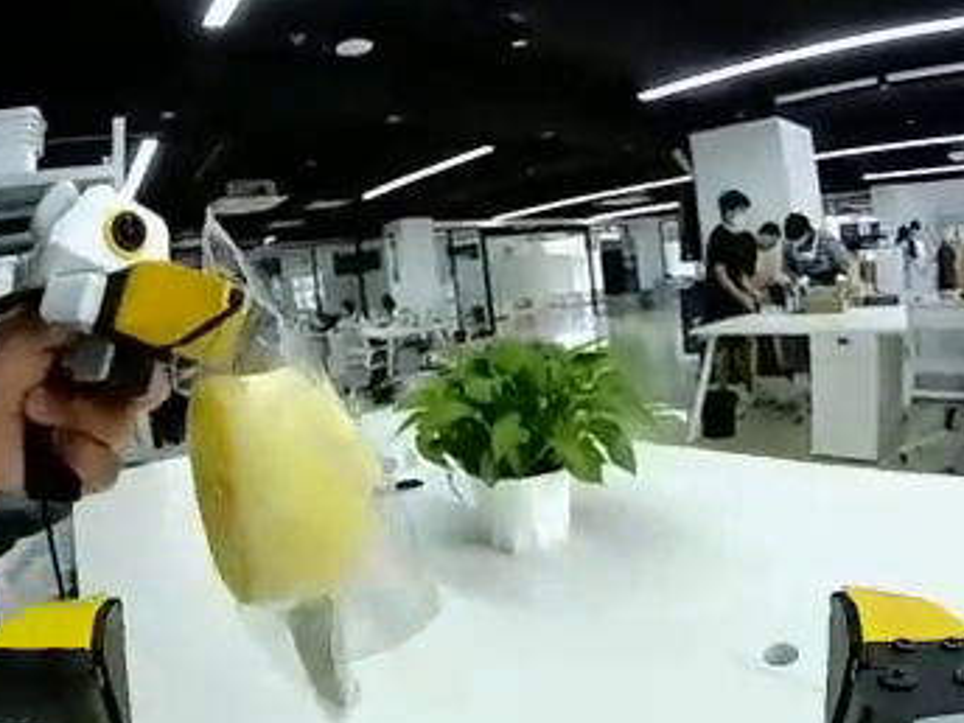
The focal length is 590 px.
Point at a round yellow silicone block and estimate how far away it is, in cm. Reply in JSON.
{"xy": [284, 466], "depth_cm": 14.5}
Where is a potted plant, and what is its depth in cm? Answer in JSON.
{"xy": [525, 418], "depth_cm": 79.9}
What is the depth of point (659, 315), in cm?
593.4
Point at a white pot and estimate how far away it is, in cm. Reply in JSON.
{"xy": [525, 511], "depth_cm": 83.0}
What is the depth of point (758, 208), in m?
5.297
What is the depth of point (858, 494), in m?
0.816
